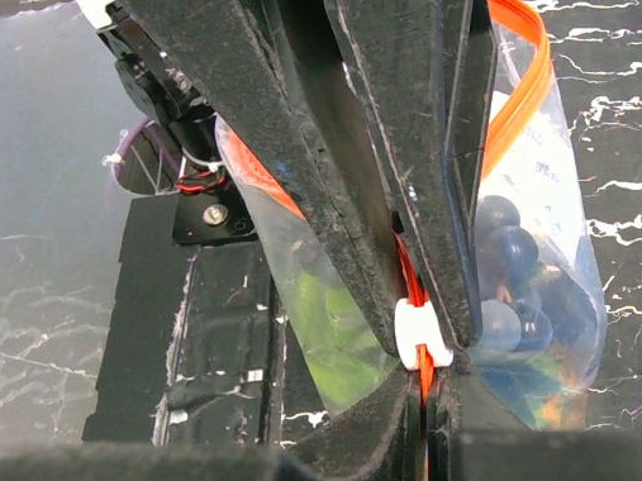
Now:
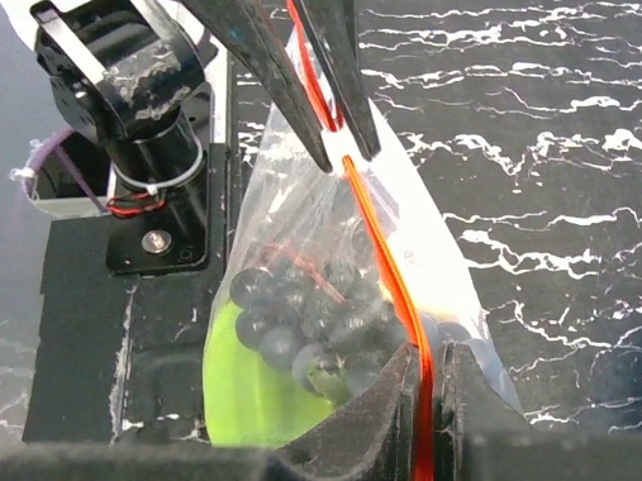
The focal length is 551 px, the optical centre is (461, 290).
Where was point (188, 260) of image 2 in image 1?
[241, 231]
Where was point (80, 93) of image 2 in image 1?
[138, 74]
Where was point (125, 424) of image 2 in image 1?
[179, 377]
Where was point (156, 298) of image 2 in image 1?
[213, 266]
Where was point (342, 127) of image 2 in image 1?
moved
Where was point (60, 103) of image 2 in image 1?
[126, 87]
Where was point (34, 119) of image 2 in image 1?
[125, 113]
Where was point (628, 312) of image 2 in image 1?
out of view
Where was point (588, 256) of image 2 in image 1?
[639, 221]
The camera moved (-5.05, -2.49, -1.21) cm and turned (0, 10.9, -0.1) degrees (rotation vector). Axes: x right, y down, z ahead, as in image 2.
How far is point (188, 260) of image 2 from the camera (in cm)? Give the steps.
Match in image 1: (241, 231)
Lens distortion: small
Corrected for the turn = (241, 231) rotated by (0, -10.9, 0.1) degrees = (108, 224)
Shift in x = 108 - 188 = -80 px
Pixels from centre = 108 - 461 = -353 px
Depth = (focal length · move right - pixels from centre · move ahead) / shift = (551 · (-5.05) - (-353) · (-1.21)) / (-80) = (-2782.55 - 427.13) / (-80) = -3209.68 / (-80) = 40.1 cm
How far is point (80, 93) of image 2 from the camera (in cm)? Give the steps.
Match in image 1: (138, 74)
Lens distortion: small
Corrected for the turn = (138, 74) rotated by (0, -10.9, 0.1) degrees = (-22, 41)
Shift in x = -22 - 80 = -102 px
Pixels from centre = -22 - 461 = -483 px
Depth = (focal length · move right - pixels from centre · move ahead) / shift = (551 · (-5.05) - (-483) · (-1.21)) / (-102) = (-2782.55 - 584.43) / (-102) = -3366.98 / (-102) = 33.0 cm
